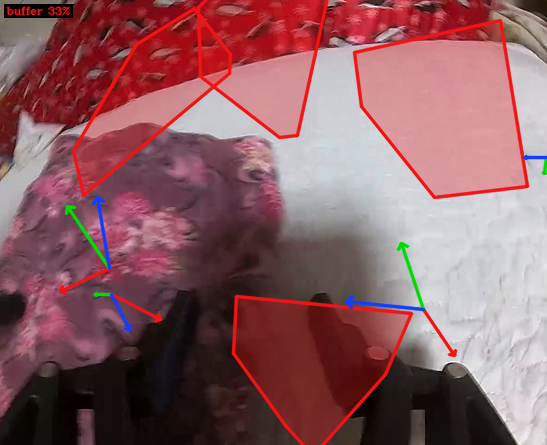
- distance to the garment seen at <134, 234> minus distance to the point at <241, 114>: -11.8cm
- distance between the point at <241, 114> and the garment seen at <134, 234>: 16.3cm
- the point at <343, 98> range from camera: 21.9cm
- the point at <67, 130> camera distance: 50.7cm
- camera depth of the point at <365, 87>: 22.2cm
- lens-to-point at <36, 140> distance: 50.0cm
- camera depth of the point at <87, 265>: 11.9cm
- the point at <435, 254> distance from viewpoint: 12.0cm
